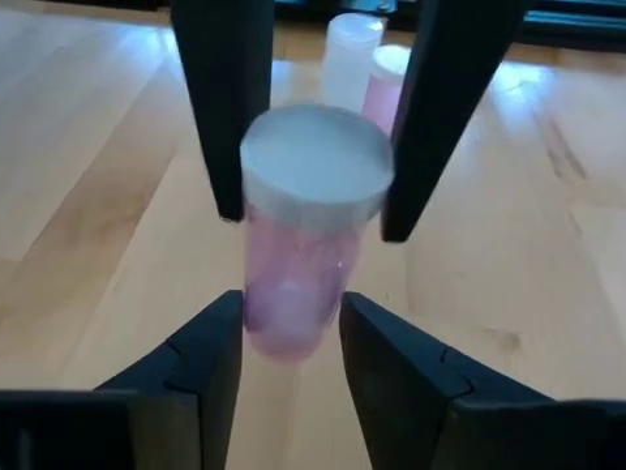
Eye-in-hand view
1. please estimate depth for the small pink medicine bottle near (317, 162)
2.8 inches
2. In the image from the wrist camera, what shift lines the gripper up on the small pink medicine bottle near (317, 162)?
right: 0.0 inches and up: 1.7 inches
